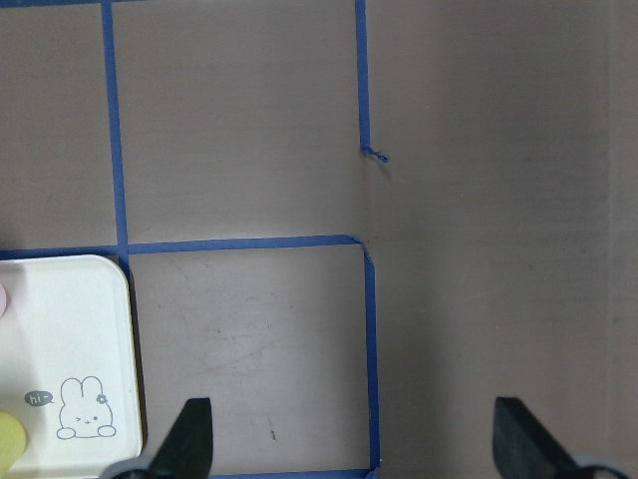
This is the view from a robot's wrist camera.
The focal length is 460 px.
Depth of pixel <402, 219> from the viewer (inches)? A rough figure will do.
18 in, roughly.

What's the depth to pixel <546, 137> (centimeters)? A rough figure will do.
It's about 45 cm away.

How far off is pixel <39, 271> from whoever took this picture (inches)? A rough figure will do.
Roughly 18 in from the viewpoint.

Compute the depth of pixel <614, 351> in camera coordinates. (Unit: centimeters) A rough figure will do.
47 cm from the camera.

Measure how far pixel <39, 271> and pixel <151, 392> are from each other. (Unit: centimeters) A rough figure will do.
Around 16 cm.

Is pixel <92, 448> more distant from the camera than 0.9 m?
No.

